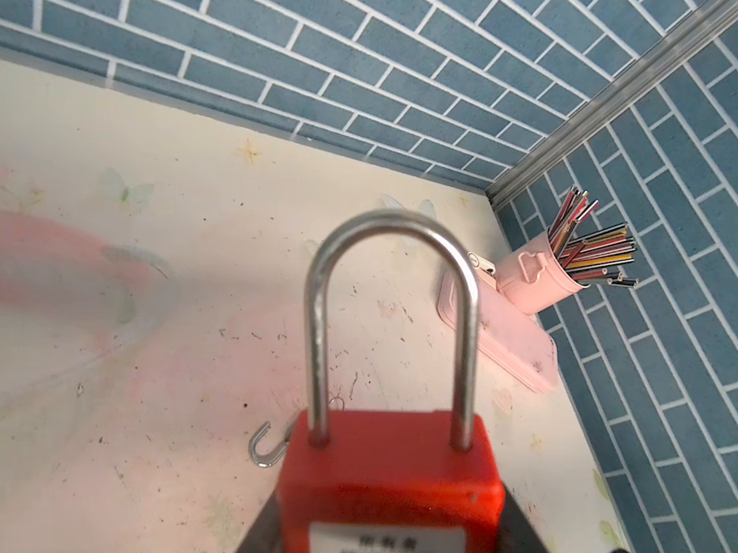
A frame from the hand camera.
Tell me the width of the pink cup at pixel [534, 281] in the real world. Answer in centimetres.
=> The pink cup at pixel [534, 281]: about 8.5 centimetres.
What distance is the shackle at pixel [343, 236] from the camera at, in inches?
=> The camera is 3.2 inches from the shackle at pixel [343, 236].
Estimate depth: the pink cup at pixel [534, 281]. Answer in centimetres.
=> 59.4 centimetres or so.
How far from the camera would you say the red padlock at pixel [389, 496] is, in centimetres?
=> 7.5 centimetres.
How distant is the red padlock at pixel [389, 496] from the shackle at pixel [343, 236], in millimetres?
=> Somewhere around 44 millimetres.
